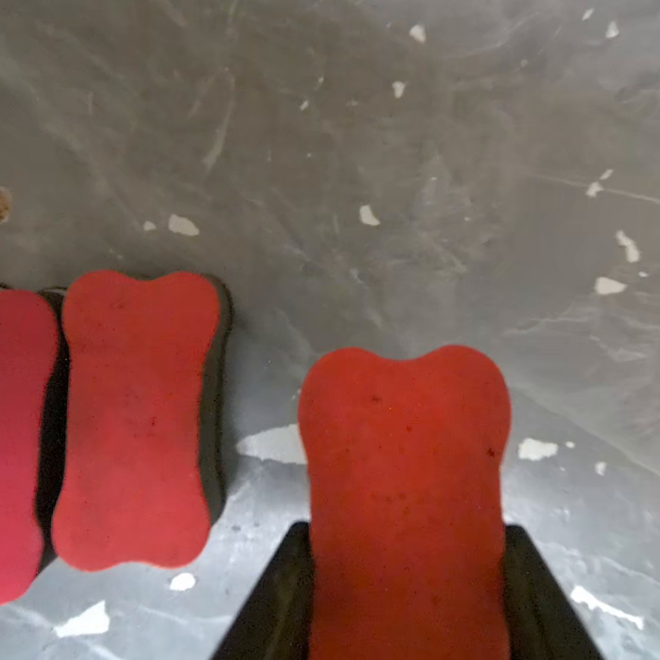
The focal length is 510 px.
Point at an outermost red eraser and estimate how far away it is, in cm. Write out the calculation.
Location: (401, 425)
Endpoints: (311, 539), (504, 539)
Span in the image = 504 - 311 = 193 px
Real span ≈ 3.1 cm
Distance = focal length × real span / span in the image = 510 × 3.1 / 193 = 8.2 cm
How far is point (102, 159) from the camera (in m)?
0.149
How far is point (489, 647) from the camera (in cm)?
7.6
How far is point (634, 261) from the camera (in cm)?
16.7
